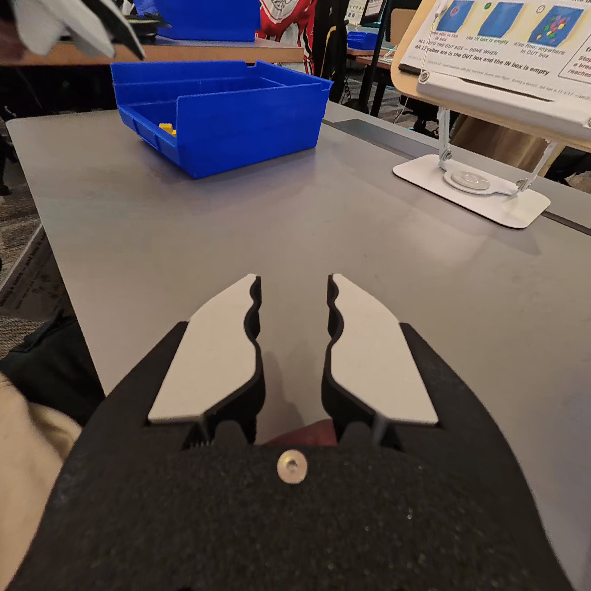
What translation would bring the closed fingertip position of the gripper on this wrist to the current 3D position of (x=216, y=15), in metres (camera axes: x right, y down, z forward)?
(-0.212, -0.744, 0.525)

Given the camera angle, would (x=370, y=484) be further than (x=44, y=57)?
No

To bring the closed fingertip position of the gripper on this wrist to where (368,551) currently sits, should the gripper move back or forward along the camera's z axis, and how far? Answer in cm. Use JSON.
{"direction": "back", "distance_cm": 10.4}

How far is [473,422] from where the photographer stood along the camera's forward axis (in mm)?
61

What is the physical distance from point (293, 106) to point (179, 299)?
365mm

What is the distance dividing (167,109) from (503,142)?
56.55 inches

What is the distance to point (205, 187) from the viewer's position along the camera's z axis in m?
0.359

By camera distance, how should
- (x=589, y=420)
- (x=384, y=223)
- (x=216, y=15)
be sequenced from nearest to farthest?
(x=589, y=420), (x=384, y=223), (x=216, y=15)

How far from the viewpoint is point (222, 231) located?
0.294 meters

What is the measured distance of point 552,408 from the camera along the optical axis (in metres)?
0.185

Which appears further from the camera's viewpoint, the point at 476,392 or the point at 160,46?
the point at 160,46

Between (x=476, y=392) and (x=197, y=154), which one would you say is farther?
(x=197, y=154)

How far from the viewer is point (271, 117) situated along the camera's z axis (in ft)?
1.255

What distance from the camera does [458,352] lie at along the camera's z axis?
210mm

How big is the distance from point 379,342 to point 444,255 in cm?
27.1

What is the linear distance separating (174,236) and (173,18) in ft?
2.396

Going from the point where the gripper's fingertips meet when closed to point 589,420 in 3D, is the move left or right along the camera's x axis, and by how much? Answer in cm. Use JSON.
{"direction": "right", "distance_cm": 21.5}

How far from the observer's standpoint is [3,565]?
0.548 ft

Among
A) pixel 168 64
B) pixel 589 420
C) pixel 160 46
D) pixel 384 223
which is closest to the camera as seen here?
pixel 589 420

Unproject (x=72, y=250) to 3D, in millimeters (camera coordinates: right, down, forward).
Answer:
(-228, -47, 254)

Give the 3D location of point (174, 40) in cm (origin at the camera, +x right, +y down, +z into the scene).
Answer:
(-31.0, -65.2, 63.5)

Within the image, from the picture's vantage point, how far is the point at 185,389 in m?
0.068

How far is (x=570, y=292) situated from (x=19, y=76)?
1.099 metres

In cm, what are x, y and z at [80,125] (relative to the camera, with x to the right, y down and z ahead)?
(-40.9, -32.4, 47.3)

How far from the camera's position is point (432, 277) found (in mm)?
271

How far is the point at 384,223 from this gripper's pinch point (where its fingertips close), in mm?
243

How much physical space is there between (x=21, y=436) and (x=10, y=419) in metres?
0.024
